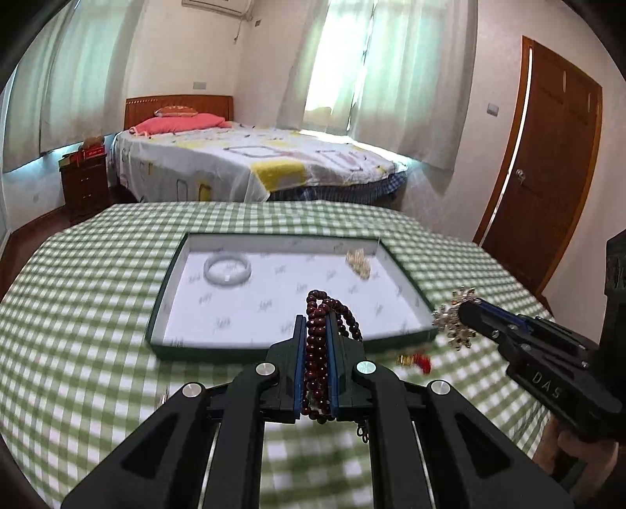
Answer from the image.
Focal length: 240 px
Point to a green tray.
column 248, row 354
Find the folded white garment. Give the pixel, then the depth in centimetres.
I can't see the folded white garment here.
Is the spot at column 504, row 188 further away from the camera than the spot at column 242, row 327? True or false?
True.
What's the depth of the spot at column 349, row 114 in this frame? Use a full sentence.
The spot at column 349, row 114 sits 171.5 cm from the camera.
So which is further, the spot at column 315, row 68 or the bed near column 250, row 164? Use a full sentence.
Between the spot at column 315, row 68 and the bed near column 250, row 164, the more distant from the lens is the spot at column 315, row 68.
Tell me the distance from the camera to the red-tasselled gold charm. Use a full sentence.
The z-distance from the camera to the red-tasselled gold charm is 24.7 cm.
